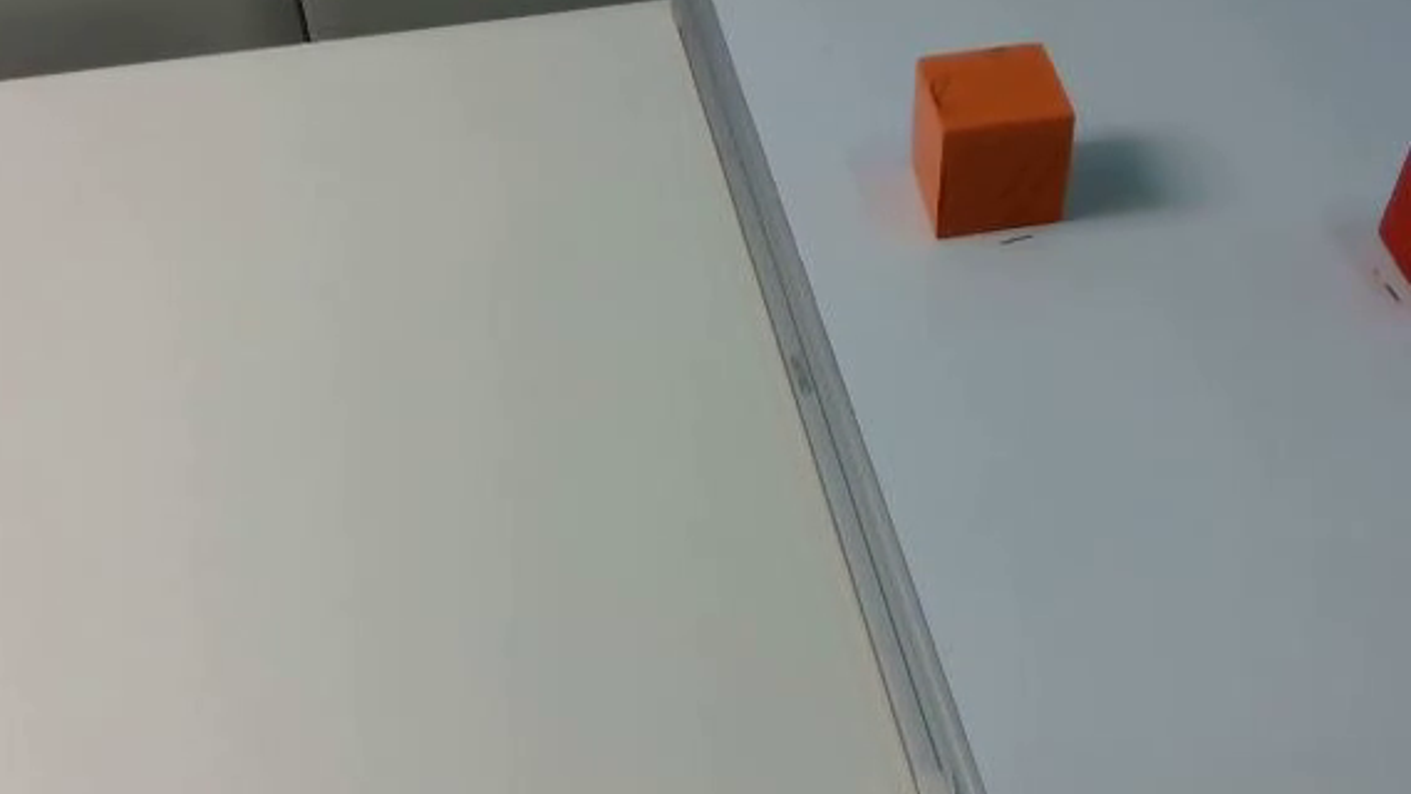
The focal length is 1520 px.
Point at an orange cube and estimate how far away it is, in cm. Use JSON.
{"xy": [995, 115], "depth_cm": 56.6}
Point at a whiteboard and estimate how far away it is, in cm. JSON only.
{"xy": [1132, 413], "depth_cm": 53.5}
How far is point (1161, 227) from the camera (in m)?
0.600
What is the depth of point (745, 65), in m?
0.698
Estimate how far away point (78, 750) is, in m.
0.480
